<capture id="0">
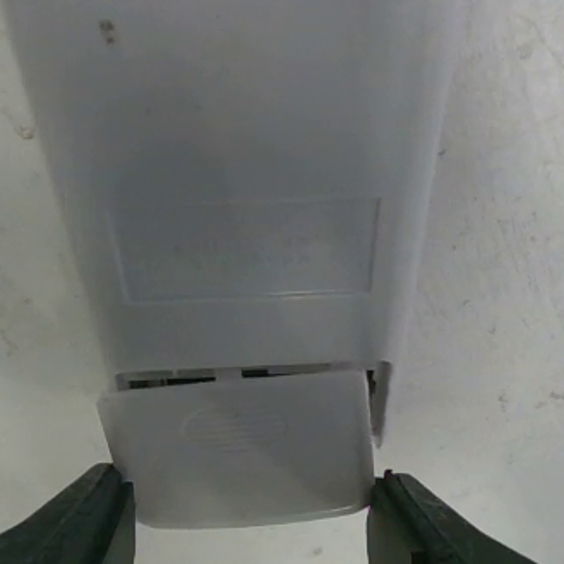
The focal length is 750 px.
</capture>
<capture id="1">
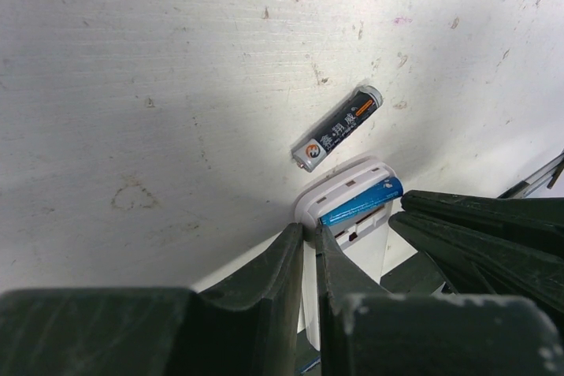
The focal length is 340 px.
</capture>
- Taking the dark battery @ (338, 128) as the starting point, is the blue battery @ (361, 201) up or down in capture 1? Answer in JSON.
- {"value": "down"}
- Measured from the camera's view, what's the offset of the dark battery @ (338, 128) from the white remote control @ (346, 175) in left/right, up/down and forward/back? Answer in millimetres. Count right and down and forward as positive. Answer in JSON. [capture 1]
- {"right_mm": -5, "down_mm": -17, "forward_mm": -26}
